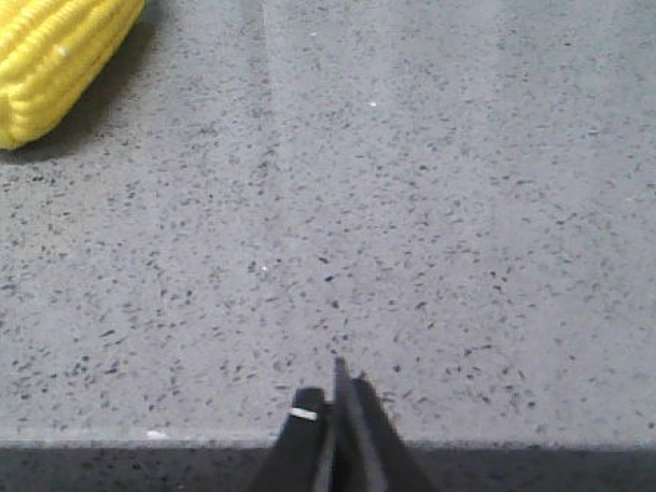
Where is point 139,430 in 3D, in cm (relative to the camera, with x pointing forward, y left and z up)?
(16.9, 4.4, -4.3)

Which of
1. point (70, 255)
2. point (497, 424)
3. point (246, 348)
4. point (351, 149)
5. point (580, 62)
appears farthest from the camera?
point (580, 62)

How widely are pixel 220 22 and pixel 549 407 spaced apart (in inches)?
10.68

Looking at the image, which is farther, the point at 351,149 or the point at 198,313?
the point at 351,149

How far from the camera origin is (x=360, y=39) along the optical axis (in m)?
0.34

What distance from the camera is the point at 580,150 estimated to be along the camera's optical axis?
0.26 metres

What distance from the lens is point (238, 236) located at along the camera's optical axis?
0.23 meters

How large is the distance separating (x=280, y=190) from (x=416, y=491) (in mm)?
172

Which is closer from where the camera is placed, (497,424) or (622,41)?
(497,424)

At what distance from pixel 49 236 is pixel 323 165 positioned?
3.70 inches

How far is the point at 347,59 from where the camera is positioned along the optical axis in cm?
32.7

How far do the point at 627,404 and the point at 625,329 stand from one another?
0.082 ft

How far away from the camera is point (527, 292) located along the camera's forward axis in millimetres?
200

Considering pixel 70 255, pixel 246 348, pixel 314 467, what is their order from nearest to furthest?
pixel 314 467, pixel 246 348, pixel 70 255

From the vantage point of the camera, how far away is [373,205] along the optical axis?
0.774 ft

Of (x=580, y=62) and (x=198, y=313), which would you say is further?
(x=580, y=62)

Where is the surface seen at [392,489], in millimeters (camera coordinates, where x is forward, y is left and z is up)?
(82, -7, -27)

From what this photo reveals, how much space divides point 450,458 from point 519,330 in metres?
0.04

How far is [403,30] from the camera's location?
351 millimetres

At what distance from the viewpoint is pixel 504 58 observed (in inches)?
12.60

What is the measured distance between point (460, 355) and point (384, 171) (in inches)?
3.49

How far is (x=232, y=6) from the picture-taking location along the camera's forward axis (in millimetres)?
387

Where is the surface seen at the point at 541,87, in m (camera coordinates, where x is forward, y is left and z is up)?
(0.297, -0.087, 0.064)
